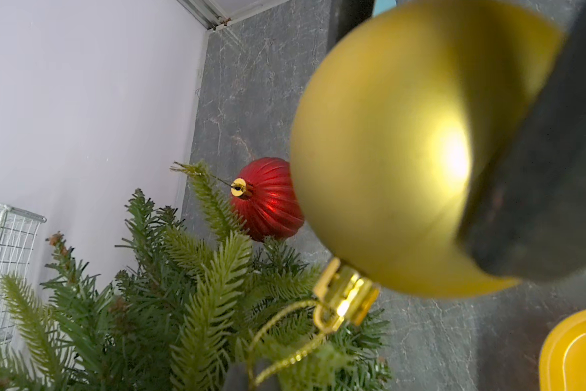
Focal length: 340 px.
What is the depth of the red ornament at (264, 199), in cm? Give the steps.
Actual span ≈ 5.1 cm
Opposite edges: (254, 161), (275, 237)
Span in the image = √((275 − 254)² + (237 − 161)²) = 79 px
Depth = focal length × actual span ÷ span in the image = 340 × 5.1 ÷ 79 = 21.9 cm
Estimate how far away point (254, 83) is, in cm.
57.2
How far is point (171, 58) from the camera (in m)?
0.64
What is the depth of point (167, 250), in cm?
22.2
